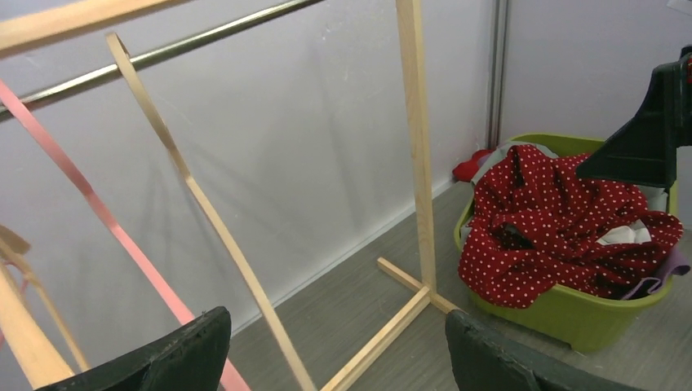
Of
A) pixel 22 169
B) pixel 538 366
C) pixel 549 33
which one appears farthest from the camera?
pixel 549 33

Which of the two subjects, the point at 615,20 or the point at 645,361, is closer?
the point at 645,361

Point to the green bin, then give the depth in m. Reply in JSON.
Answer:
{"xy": [571, 319], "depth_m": 0.471}

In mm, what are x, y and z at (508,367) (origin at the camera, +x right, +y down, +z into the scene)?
(34, 36, 73)

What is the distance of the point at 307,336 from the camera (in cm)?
62.0

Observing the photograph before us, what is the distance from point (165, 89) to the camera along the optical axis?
48.8 cm

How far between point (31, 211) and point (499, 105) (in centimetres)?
102.6

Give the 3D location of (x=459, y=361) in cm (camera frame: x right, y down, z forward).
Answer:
(3.1, 4.5, 9.6)

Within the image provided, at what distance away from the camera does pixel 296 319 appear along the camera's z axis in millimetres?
646

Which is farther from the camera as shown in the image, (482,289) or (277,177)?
(277,177)

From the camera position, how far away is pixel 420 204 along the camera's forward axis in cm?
53.2

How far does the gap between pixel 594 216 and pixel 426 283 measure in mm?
269

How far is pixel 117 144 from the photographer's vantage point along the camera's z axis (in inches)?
19.26

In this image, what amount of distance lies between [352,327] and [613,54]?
756 millimetres

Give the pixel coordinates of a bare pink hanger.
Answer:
(106, 219)

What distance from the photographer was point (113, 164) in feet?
1.633

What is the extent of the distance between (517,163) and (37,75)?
623 millimetres

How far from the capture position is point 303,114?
0.648 m

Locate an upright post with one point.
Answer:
[416, 147]

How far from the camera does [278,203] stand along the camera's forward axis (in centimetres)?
70.4
